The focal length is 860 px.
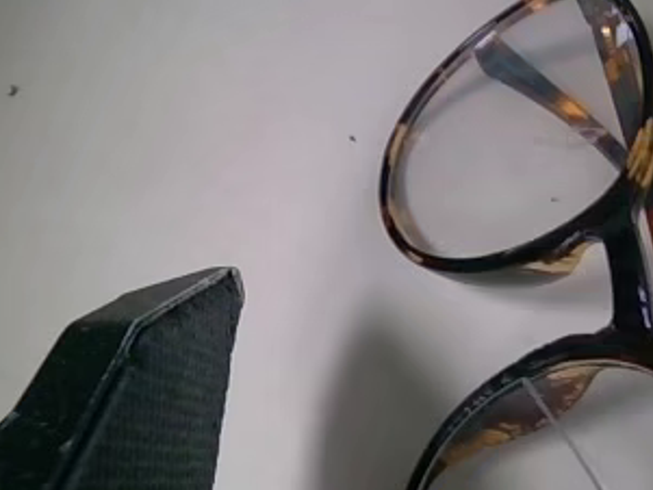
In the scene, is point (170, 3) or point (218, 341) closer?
point (218, 341)

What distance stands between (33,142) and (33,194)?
1.2cm

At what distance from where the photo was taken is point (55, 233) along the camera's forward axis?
0.146 m

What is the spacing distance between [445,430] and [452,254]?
1.22 inches

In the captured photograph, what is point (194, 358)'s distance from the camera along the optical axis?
87 millimetres

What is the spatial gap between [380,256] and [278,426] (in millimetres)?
30

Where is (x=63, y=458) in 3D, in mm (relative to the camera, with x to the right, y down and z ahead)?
(-18, 15, 65)

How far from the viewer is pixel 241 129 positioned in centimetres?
15.2

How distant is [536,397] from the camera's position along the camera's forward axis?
0.112 metres

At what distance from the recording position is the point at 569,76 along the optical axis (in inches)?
5.77

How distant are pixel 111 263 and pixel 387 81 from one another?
0.184ft

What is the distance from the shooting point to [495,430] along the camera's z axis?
11.3 cm

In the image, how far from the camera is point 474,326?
12.5 cm

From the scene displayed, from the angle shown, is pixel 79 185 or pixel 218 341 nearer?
pixel 218 341

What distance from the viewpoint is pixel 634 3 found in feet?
0.504

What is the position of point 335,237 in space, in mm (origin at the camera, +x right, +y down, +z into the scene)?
(2, -1, 137)

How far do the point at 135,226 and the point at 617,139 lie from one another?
0.080m

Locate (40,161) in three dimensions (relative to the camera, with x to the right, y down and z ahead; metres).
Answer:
(-0.048, -0.014, 0.155)

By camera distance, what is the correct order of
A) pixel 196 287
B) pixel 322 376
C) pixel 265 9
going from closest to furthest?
pixel 196 287
pixel 322 376
pixel 265 9

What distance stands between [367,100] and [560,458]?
0.071 meters

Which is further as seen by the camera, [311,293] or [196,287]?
[311,293]

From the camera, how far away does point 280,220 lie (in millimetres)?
141

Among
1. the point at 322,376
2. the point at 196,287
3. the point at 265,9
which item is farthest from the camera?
the point at 265,9
